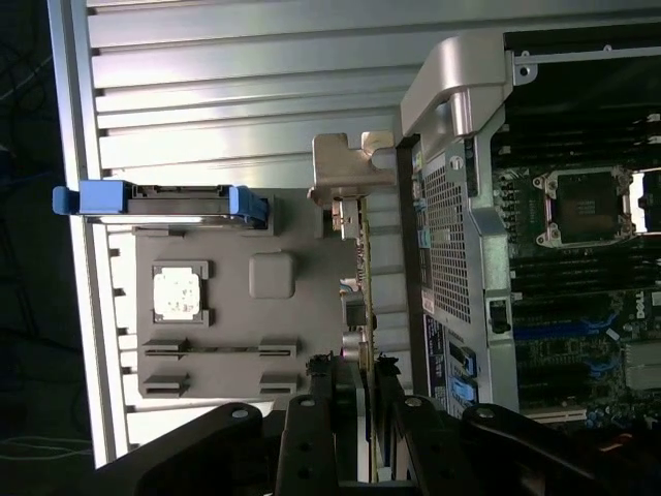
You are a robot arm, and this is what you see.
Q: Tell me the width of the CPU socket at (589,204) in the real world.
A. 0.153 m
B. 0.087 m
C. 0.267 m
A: B.
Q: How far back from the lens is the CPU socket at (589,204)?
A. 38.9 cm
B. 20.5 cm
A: A.
